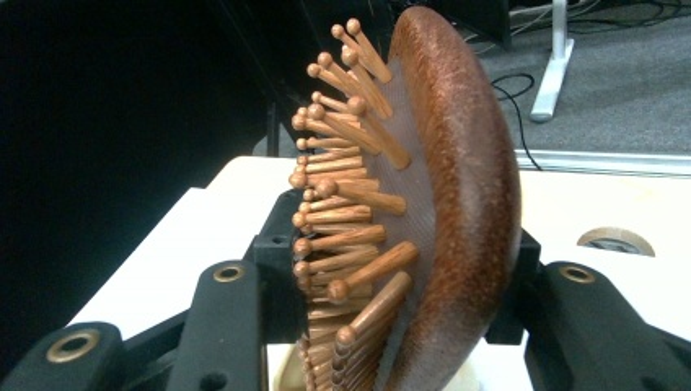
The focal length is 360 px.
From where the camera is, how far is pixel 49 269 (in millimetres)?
941

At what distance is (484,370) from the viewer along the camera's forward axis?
0.240 meters

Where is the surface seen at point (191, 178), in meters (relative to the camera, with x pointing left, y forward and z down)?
(0.556, 1.281, -0.060)

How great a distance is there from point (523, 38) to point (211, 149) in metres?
1.472

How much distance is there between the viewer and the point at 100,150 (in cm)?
102.8

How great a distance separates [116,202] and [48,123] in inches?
10.75

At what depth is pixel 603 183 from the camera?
322 mm

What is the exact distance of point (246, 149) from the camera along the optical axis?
1.508 metres

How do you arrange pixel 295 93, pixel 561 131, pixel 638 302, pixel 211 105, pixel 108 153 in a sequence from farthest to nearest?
pixel 295 93 → pixel 211 105 → pixel 561 131 → pixel 108 153 → pixel 638 302

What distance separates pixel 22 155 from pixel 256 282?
1144 millimetres

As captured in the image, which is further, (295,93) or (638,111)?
(295,93)

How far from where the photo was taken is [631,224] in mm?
288

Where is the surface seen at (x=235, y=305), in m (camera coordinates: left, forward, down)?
(0.020, 0.064, 0.020)

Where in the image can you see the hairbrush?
[424, 202]

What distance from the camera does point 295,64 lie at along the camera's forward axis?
141.1 cm

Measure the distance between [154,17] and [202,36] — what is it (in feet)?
0.586

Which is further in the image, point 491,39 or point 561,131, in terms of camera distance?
point 491,39

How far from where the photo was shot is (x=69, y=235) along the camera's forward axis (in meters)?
0.974
